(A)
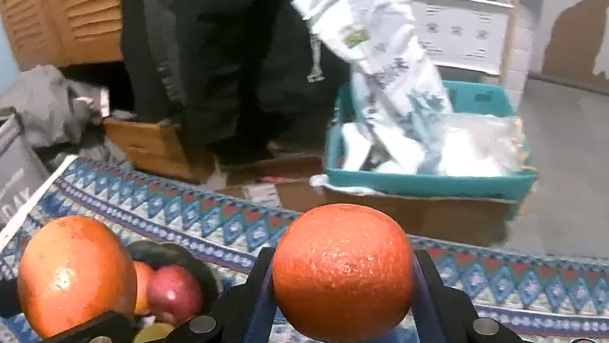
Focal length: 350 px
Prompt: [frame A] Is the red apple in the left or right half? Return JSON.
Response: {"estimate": "left"}

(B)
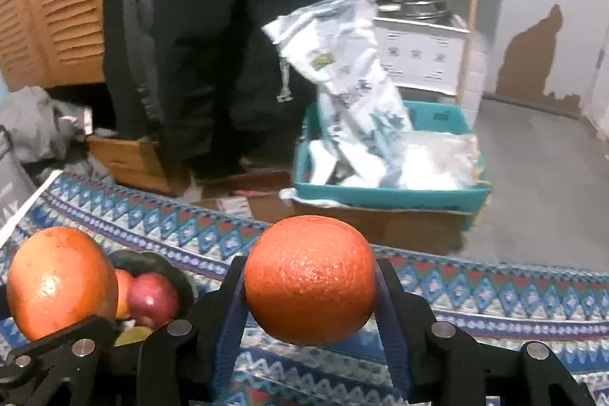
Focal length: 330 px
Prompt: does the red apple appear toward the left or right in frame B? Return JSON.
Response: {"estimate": "left"}

